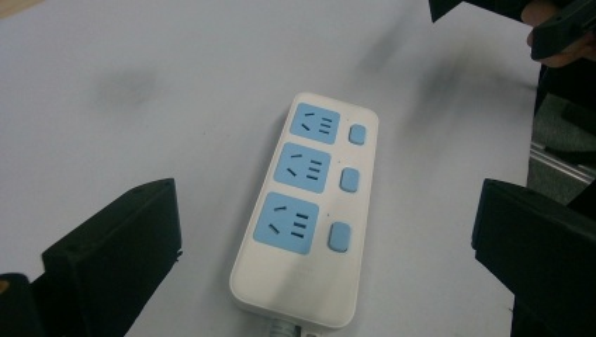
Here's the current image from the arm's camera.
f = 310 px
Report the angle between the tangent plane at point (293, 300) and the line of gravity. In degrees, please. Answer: 88
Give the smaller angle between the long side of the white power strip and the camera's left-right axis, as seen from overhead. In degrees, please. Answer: 76
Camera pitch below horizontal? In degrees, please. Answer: 57
